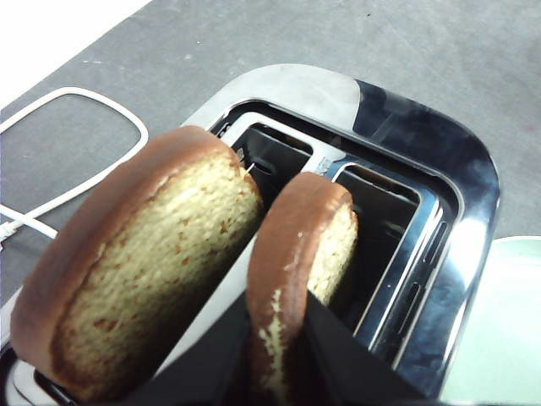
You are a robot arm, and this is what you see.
Query: I'd like the distance from the camera to the bread at (304, 228). Roughly is fine.
Result: The bread at (304, 228) is at a depth of 98 mm.
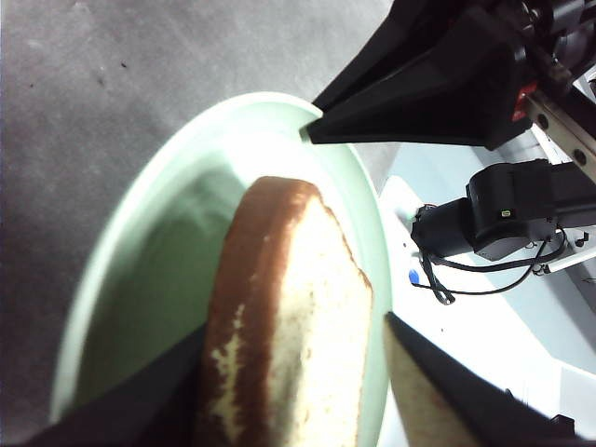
Query: I'd like the distance from the camera to the plate at (176, 250). Roughly is fine.
Result: The plate at (176, 250) is at a depth of 136 mm.
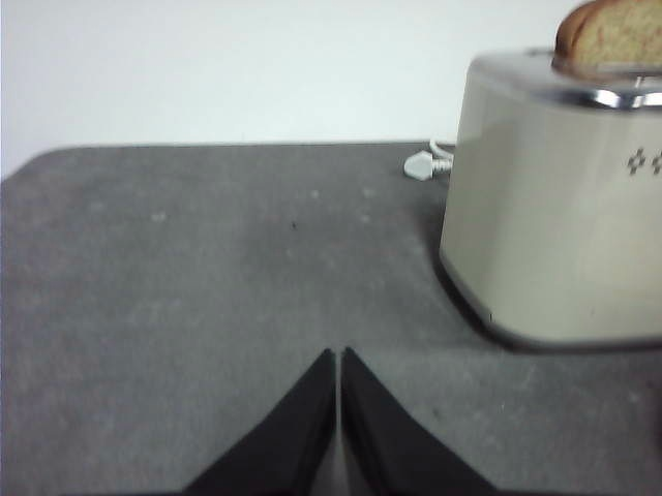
Query: I'd like the distance from the camera to the white plug at (422, 163). Roughly is fine.
Result: The white plug at (422, 163) is at a depth of 611 mm.
